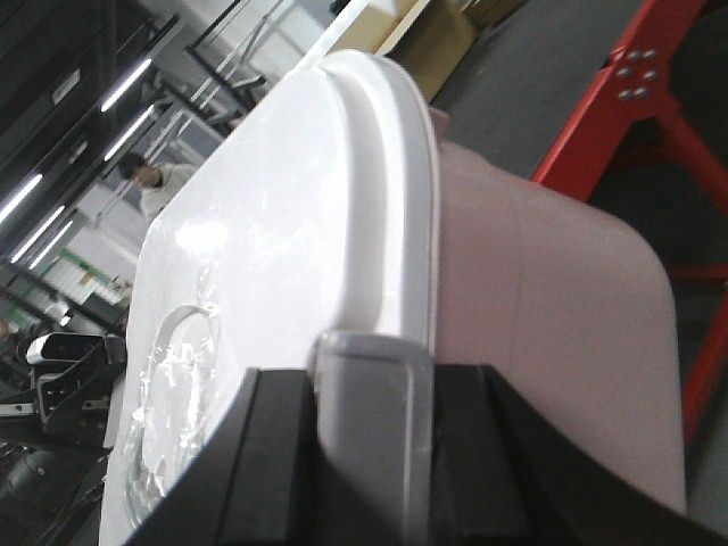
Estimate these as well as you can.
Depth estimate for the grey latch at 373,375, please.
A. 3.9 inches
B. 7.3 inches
A.
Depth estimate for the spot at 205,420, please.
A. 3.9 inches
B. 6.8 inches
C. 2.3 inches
B.
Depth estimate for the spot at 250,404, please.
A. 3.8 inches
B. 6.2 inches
A.
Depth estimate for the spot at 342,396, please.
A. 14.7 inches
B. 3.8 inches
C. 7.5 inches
B.
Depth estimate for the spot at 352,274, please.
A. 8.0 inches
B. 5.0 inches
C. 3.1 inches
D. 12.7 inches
B.
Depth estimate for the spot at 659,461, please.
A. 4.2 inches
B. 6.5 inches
B.
